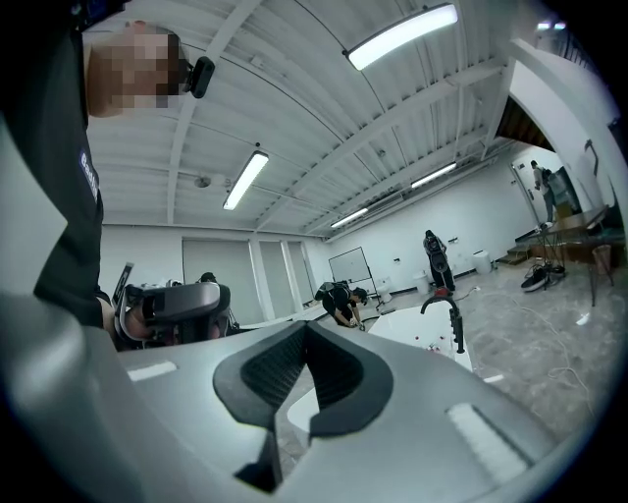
1. Checking: how far is point (247, 235) from my camera right now?
Point (247, 235) sits about 3.74 m away.
2. Checking: how far is point (272, 290) from my camera right now?
Point (272, 290) sits about 3.84 m away.
3. Checking: how far is point (232, 267) from my camera right now?
Point (232, 267) sits about 3.31 m away.
4. Checking: how far is point (316, 192) from my camera right now?
Point (316, 192) sits about 3.17 m away.
